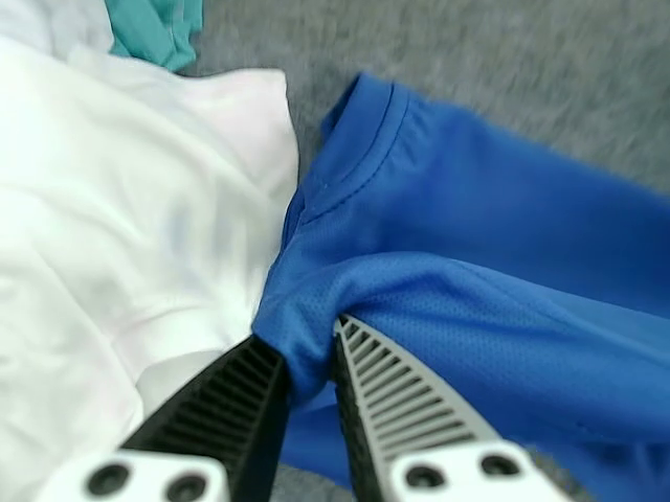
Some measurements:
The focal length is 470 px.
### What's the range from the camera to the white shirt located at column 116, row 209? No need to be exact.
The camera is 18 centimetres from the white shirt located at column 116, row 209.

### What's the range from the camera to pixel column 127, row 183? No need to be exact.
The camera is 19 centimetres from pixel column 127, row 183.

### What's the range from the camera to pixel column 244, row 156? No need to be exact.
The camera is 23 centimetres from pixel column 244, row 156.

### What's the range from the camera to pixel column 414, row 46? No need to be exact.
The camera is 25 centimetres from pixel column 414, row 46.

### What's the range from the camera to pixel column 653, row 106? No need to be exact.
The camera is 25 centimetres from pixel column 653, row 106.

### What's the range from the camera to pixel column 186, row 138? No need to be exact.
The camera is 20 centimetres from pixel column 186, row 138.

